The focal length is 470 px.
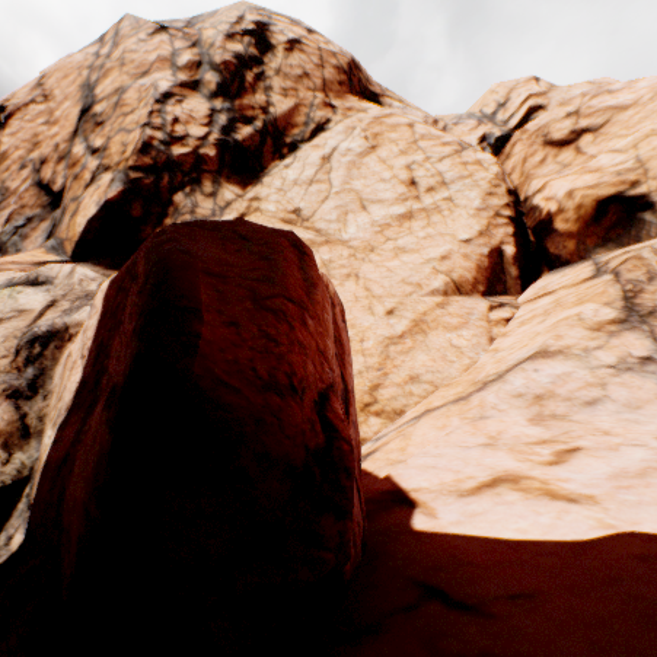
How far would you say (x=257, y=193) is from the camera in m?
18.1

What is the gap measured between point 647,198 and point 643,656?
45.8 feet

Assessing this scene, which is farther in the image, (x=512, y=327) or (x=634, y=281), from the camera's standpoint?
(x=512, y=327)

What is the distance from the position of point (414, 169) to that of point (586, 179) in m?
5.99

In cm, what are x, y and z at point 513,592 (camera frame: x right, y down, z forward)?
(139, 201, 351)

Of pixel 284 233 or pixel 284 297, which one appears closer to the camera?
pixel 284 297

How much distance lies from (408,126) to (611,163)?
8502 millimetres

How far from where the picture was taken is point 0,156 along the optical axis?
21059 mm

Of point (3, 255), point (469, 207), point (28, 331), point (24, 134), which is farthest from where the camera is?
point (24, 134)

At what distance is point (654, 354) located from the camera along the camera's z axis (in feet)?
29.7

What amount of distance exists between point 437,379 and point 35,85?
24719 millimetres

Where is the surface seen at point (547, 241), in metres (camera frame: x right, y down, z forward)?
(7.07, -2.78, 16.06)

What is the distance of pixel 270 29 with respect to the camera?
22588 mm

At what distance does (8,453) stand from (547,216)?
1640 centimetres

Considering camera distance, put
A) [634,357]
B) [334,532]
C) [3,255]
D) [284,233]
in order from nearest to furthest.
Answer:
[334,532] → [284,233] → [634,357] → [3,255]

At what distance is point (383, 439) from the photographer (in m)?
8.94

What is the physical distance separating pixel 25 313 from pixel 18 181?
58.8 ft

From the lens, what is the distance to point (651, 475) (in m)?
5.26

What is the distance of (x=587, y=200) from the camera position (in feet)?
48.0

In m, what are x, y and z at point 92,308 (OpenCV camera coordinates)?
(-2.56, -0.21, 4.89)

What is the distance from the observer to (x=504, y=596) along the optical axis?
11.4 feet

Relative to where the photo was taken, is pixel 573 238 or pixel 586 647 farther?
pixel 573 238

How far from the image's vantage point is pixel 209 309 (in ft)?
8.90
